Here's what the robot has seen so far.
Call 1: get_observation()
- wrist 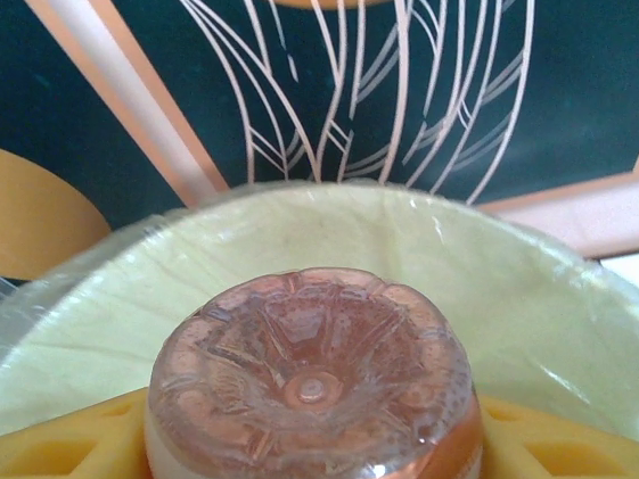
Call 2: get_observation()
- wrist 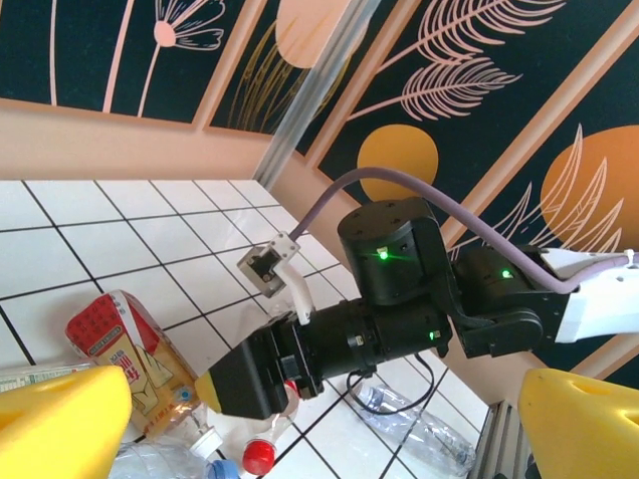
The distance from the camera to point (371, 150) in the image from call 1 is 0.329 metres.
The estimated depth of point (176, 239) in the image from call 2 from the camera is 0.625 metres.
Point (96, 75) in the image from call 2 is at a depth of 0.533 metres.
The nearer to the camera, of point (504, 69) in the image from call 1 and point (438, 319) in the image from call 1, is point (438, 319) in the image from call 1.
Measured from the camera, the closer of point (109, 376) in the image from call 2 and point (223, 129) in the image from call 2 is point (109, 376) in the image from call 2.
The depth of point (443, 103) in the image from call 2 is 0.774 metres.
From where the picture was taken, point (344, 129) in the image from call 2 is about 0.888 metres away.
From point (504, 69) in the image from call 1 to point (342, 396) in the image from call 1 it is 0.272 metres.
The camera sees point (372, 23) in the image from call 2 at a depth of 0.819 metres.
